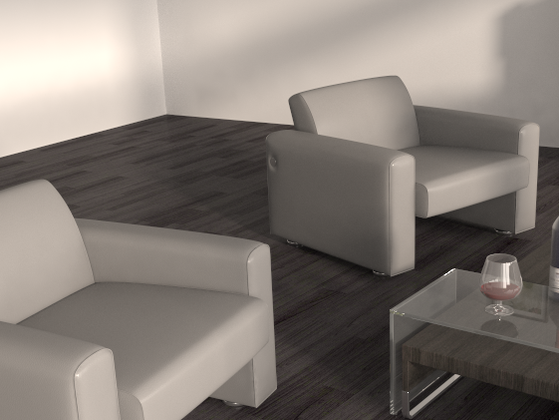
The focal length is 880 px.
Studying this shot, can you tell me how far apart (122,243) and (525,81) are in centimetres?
392

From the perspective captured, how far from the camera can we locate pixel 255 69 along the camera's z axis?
7.24 m

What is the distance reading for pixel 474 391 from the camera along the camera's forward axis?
2.83m

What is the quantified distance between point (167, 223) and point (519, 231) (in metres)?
1.77

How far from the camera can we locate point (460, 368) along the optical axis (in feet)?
8.19

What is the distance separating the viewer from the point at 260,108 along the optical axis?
7314 millimetres

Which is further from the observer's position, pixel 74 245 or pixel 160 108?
pixel 160 108

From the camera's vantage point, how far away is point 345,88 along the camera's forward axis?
4.31 m

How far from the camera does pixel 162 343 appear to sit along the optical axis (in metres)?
2.25

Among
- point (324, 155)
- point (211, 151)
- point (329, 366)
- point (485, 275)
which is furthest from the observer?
point (211, 151)

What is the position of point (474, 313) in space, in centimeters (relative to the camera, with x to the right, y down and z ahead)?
(55, 29, 254)

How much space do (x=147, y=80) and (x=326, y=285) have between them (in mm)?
4462

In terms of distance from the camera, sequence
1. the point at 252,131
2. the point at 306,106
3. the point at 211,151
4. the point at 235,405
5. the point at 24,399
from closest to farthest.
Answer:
1. the point at 24,399
2. the point at 235,405
3. the point at 306,106
4. the point at 211,151
5. the point at 252,131

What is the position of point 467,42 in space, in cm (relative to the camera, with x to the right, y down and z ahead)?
(125, -112, 611)

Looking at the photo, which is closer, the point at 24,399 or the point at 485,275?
the point at 24,399

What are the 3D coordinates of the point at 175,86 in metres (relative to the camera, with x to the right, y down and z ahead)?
(-0.92, -1.10, 7.82)

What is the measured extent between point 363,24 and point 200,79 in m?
1.69

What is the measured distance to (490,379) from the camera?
2450mm

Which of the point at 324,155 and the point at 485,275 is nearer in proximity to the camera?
the point at 485,275

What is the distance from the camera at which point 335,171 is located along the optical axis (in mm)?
3846

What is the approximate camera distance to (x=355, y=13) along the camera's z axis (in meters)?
6.57

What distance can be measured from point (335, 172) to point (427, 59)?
8.99 ft

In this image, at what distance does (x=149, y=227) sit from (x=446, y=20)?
3.93 metres
